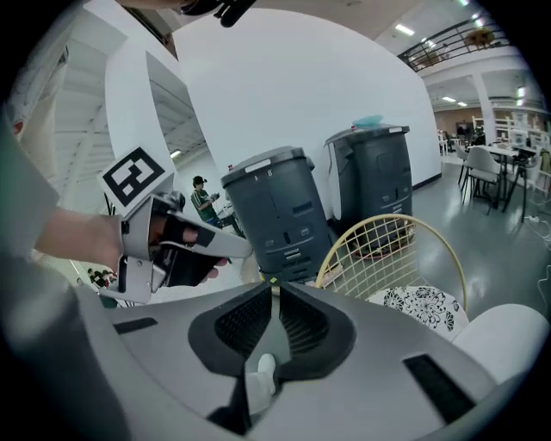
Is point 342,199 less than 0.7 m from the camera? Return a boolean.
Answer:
False
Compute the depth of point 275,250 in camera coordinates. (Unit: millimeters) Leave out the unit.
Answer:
846
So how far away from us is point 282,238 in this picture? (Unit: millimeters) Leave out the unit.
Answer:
812
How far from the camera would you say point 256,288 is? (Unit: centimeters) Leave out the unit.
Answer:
9.5
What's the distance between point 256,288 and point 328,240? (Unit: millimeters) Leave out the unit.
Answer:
887
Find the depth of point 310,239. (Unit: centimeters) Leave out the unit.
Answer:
82.0
